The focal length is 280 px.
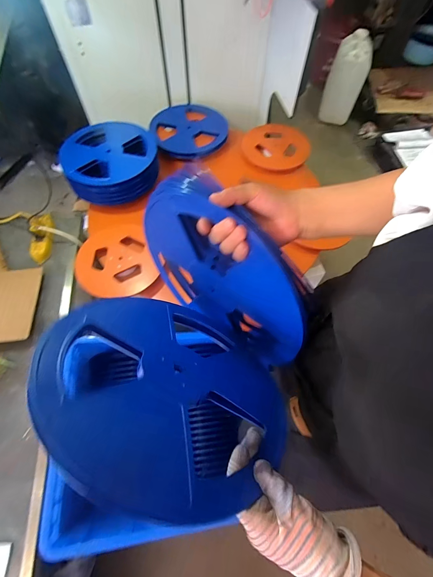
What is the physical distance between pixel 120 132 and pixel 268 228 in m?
0.924

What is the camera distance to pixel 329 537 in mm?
269

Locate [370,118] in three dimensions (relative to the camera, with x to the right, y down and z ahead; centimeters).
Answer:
(115.1, -126.6, 210.8)

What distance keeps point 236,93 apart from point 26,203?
1204 mm

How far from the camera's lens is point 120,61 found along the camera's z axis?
3.692 feet

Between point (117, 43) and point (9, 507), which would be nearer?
point (9, 507)

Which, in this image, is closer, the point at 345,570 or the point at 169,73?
the point at 345,570

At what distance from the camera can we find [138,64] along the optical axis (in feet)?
3.743

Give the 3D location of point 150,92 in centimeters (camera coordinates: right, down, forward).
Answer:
(-28.6, -85.3, 123.0)

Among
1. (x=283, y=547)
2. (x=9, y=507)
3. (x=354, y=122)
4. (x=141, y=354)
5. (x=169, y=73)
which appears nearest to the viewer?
(x=283, y=547)

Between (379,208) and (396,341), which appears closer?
(396,341)

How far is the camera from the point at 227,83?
1.329 metres

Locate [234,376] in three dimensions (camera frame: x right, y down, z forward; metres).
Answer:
(0.026, 0.127, 0.410)

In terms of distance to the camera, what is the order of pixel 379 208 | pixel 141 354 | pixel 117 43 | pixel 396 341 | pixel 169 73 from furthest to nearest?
pixel 169 73
pixel 117 43
pixel 141 354
pixel 379 208
pixel 396 341

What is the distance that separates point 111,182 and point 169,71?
2.070 feet

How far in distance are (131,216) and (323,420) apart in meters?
0.853

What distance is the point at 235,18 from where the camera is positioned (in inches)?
40.97

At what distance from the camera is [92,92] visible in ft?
3.977

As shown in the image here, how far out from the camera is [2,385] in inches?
30.25

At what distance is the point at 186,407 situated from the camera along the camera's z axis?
327 mm

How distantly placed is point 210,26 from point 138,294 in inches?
41.74

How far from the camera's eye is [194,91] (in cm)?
135.1

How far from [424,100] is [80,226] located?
233.2 cm
